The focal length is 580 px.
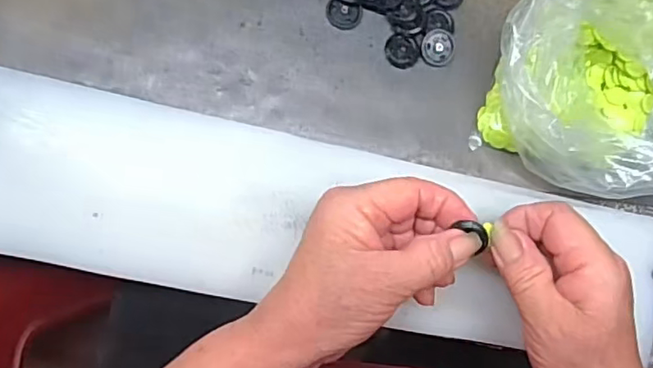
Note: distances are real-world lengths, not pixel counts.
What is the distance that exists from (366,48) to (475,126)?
78mm

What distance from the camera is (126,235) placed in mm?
324

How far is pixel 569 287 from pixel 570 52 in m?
0.136

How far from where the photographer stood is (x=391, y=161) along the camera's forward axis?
1.107 ft

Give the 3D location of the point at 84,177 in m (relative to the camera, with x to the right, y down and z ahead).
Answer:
(-0.122, -0.002, 0.326)

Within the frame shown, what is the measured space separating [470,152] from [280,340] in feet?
0.532

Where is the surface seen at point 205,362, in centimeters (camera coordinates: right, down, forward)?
(-5.1, 8.0, 26.4)

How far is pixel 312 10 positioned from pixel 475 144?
0.400 ft

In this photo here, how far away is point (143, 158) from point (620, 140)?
0.262 metres

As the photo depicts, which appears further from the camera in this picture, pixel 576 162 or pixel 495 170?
pixel 495 170

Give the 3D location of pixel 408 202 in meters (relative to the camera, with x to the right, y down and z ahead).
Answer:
(0.040, 0.009, 0.271)

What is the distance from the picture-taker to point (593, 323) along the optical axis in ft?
0.793

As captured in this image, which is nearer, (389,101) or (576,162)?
(576,162)

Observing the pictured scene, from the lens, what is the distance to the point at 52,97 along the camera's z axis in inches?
13.10

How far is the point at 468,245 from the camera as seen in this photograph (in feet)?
0.891

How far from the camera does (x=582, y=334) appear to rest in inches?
9.55

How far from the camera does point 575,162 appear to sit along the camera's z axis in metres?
0.309

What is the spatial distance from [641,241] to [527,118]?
113 millimetres

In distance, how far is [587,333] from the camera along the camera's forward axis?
0.242 meters

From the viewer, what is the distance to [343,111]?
1.122 feet
